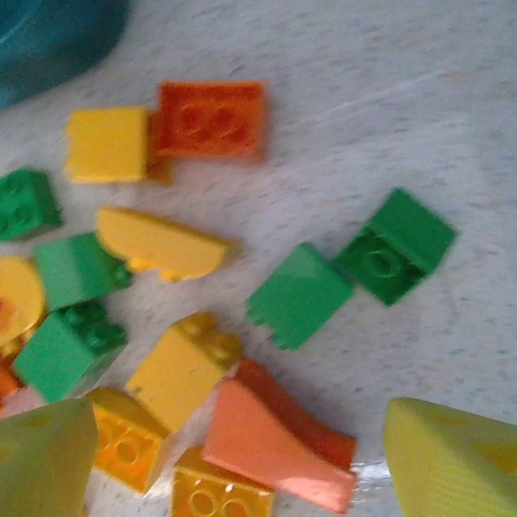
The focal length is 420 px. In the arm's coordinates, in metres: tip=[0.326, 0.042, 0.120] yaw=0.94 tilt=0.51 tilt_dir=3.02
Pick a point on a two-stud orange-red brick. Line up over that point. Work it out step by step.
Two-stud orange-red brick: pixel (210, 120)
Spot straight below the gripper: (294, 337)
Gap right in the image: about -0.035 m
Gap up in the image: about 0.096 m
Image right, in the arm's axes = (cos(yaw), sin(yaw)) = (cos(0.94), sin(0.94)) = (0.590, 0.808)
Image up, in the arm's axes = (-sin(yaw), cos(yaw)) = (-0.808, 0.590)
Move = gap right * image right + gap up * image up = -0.035 * (0.590, 0.808) + 0.096 * (-0.808, 0.590) = (-0.098, 0.028) m
Goal = tip + move = (0.326, 0.042) + (-0.098, 0.028) = (0.228, 0.070) m
Distance to move = sqrt((-0.098)^2 + 0.028^2) = 0.102 m
Lined up before the move (within 0.02 m)? 0.102 >= 0.02, so no
